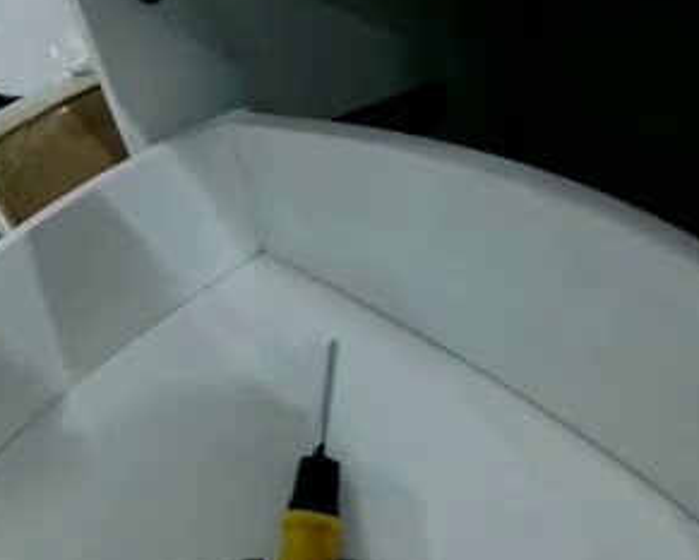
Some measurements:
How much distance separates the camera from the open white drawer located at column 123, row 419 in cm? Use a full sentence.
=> The open white drawer located at column 123, row 419 sits 13.8 cm from the camera.
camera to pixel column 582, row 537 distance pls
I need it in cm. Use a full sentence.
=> The distance from the camera to pixel column 582, row 537 comes out to 9.6 cm.
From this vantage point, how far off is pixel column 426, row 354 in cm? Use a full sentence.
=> The z-distance from the camera to pixel column 426, row 354 is 16.1 cm.
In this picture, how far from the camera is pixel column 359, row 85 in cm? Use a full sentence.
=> The estimated depth of pixel column 359, row 85 from the camera is 27.7 cm.
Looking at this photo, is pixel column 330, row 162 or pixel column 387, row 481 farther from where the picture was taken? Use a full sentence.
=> Of pixel column 330, row 162 and pixel column 387, row 481, the more distant from the viewpoint is pixel column 330, row 162.
